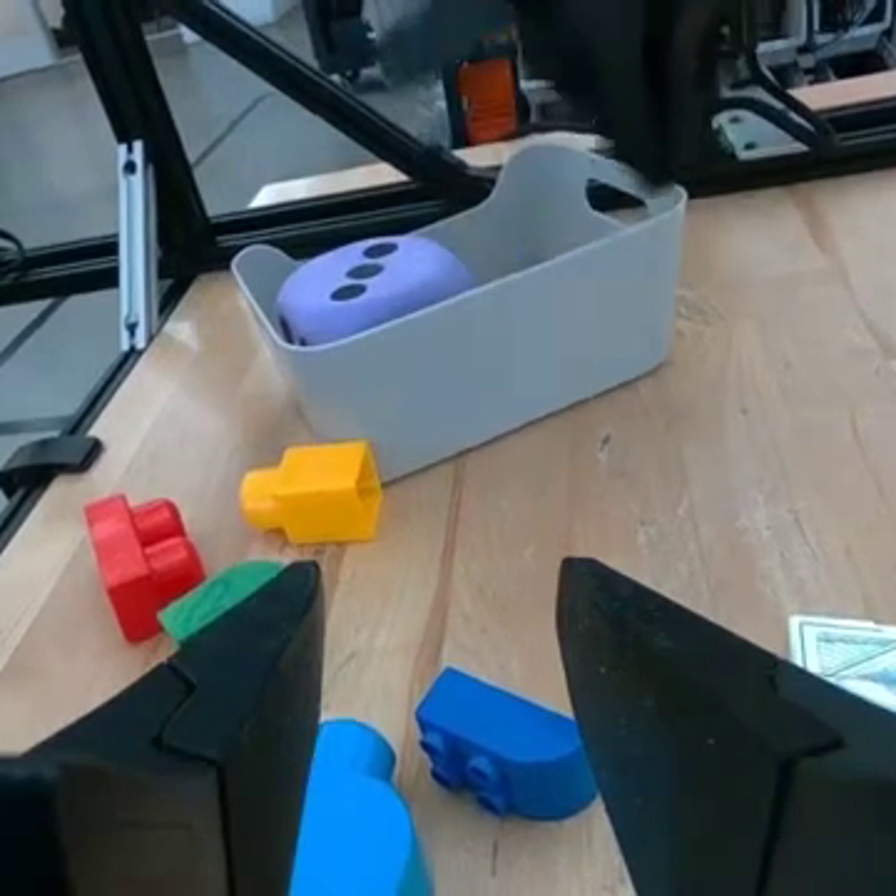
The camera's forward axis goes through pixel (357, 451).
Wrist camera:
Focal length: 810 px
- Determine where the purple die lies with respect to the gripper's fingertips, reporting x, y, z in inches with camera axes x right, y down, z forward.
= (-0.4, -3.5, 9.5)
